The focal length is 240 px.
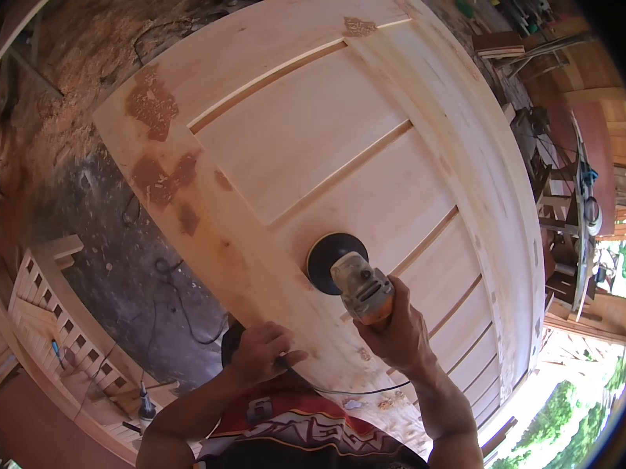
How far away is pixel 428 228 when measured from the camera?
456mm

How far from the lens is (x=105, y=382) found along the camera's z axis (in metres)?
0.666

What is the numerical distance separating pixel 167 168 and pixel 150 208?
0.227 ft

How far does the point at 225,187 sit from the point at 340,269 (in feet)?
0.688

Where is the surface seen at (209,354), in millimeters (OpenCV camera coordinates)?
(-664, 792, 1326)

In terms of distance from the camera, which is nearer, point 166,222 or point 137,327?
point 166,222

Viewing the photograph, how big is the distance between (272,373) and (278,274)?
0.521ft

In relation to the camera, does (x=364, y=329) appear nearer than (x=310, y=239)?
Yes

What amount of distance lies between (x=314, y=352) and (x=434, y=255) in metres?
0.320

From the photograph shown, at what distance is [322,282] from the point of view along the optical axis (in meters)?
0.416

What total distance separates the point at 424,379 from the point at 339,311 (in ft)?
0.655

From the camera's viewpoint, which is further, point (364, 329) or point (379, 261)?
point (379, 261)

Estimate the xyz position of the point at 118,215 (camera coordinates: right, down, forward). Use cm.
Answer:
(-108.8, -11.4, 102.3)

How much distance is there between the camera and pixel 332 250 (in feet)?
1.370

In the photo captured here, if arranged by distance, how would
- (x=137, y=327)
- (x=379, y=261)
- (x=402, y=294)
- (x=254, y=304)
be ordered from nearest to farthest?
1. (x=402, y=294)
2. (x=254, y=304)
3. (x=379, y=261)
4. (x=137, y=327)

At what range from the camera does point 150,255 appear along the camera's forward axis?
109.1cm

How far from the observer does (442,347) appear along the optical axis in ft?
1.679

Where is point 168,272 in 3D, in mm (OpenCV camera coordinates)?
(-776, 208, 1122)

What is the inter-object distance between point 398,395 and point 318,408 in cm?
26.1

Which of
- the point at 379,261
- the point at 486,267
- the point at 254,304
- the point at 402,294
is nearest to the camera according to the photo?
the point at 402,294

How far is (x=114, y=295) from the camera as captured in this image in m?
1.054

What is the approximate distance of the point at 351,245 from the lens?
417 millimetres

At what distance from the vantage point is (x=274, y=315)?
1.253 feet
